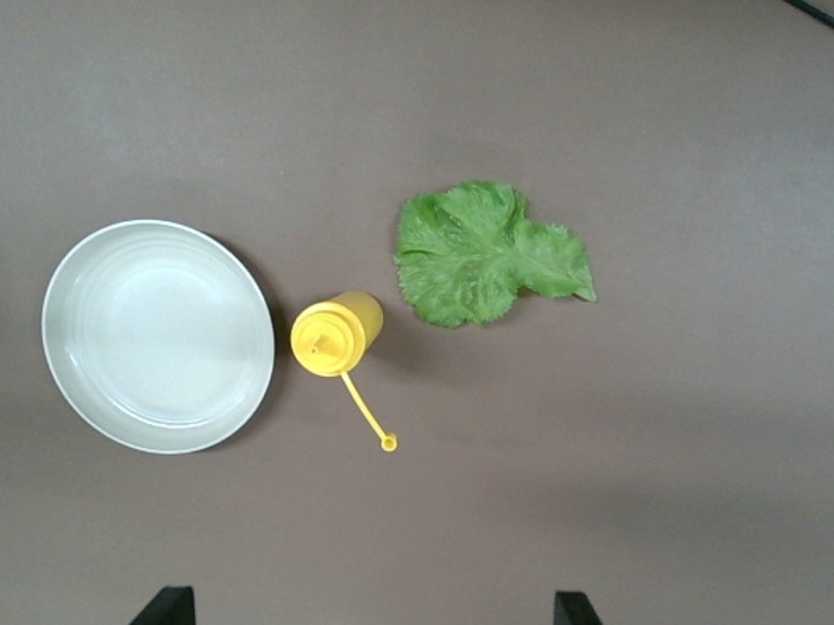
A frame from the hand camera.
Q1. To bring the leaf horizontally closer to the yellow squeeze bottle near [333, 333], is moving it leftward in the image the wrong way?
A1. no

Q2. If the camera were pointing due north, would the leaf be west or east of the yellow squeeze bottle near [333, 333]?
A2. east

